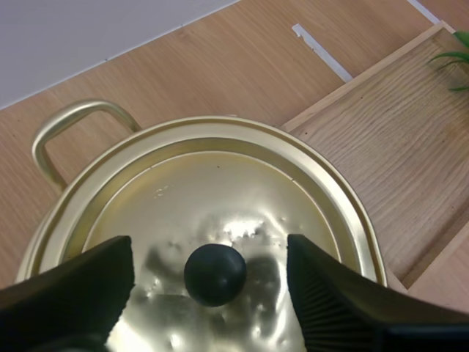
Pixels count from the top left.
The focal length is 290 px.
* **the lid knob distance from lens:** 11 cm
